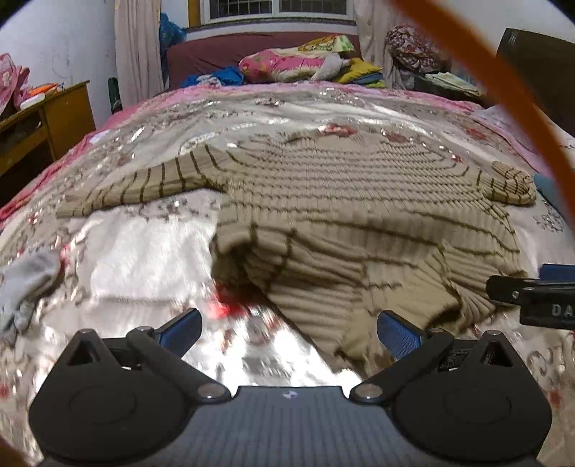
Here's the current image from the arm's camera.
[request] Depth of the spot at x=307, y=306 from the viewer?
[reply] 0.20 m
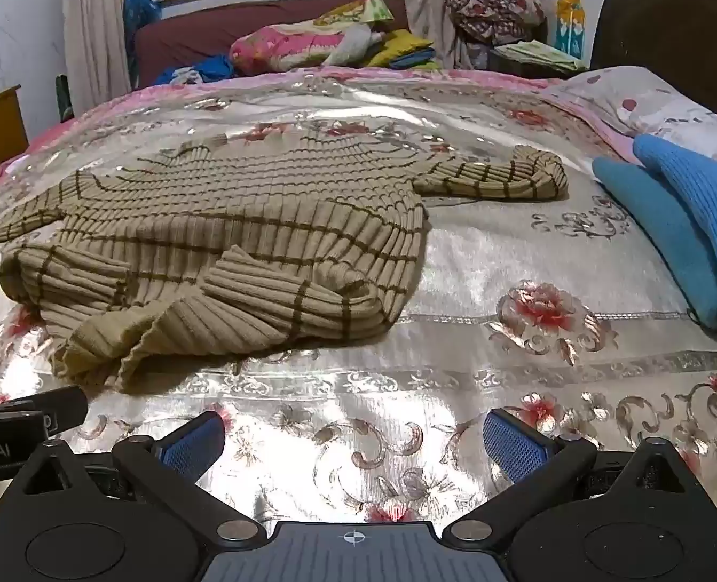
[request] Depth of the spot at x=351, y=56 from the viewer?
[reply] 1.56 m
